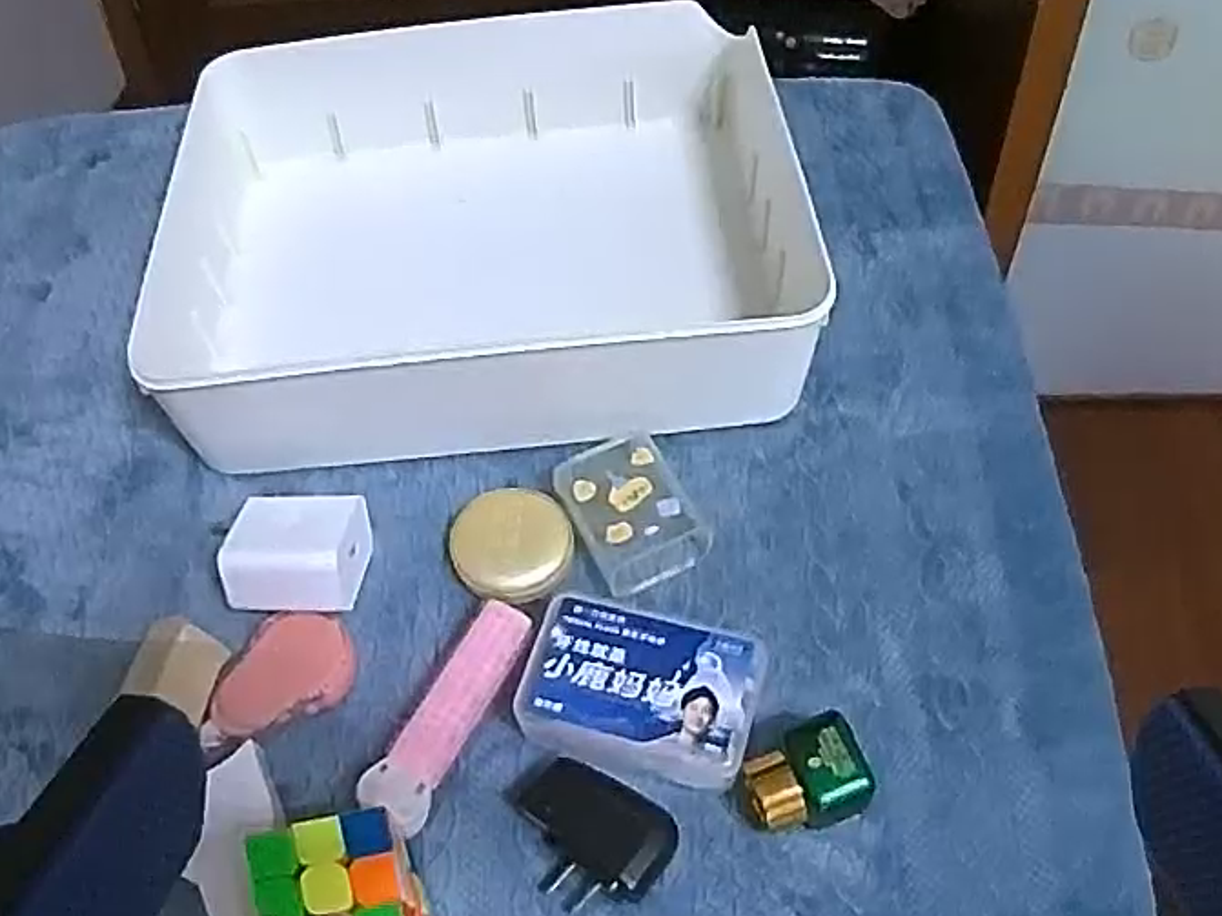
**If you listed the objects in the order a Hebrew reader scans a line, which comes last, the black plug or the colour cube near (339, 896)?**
the colour cube

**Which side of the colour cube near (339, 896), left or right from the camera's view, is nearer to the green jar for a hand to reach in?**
right

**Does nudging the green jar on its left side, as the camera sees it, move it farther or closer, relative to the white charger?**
farther

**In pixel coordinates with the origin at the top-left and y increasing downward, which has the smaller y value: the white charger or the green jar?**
the white charger

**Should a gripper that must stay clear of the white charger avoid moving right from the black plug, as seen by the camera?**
no

